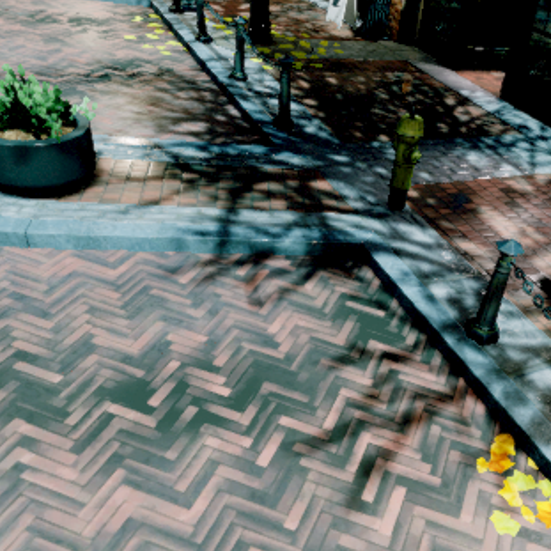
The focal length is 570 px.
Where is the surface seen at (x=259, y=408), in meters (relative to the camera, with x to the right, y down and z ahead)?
(-0.09, 0.93, 3.89)

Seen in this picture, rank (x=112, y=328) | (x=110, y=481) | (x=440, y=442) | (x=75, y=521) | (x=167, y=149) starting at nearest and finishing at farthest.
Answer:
(x=75, y=521), (x=110, y=481), (x=440, y=442), (x=112, y=328), (x=167, y=149)

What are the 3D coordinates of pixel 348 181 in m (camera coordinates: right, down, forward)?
(0.88, -1.05, 6.66)

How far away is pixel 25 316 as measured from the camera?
466 centimetres

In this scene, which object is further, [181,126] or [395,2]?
[395,2]

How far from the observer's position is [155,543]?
306 centimetres

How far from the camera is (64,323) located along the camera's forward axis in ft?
15.1

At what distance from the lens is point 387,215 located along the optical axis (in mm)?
6033

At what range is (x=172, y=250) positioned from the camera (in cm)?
549

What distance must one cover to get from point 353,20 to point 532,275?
31.1 feet

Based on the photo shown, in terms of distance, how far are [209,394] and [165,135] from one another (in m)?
4.59

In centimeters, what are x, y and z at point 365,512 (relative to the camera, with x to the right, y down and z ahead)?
(54, 142, 319)

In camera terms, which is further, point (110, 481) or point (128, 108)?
point (128, 108)

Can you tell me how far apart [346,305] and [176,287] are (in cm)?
144

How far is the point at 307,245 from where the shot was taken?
5502mm

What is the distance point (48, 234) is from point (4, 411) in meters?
1.94

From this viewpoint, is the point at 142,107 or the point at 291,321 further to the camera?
the point at 142,107

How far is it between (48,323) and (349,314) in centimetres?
230

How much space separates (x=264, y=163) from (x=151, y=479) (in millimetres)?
4317

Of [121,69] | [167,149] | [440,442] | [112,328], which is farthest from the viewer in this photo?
[121,69]

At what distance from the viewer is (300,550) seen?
300 cm

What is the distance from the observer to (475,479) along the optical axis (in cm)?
338

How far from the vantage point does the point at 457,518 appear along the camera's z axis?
3.14 meters
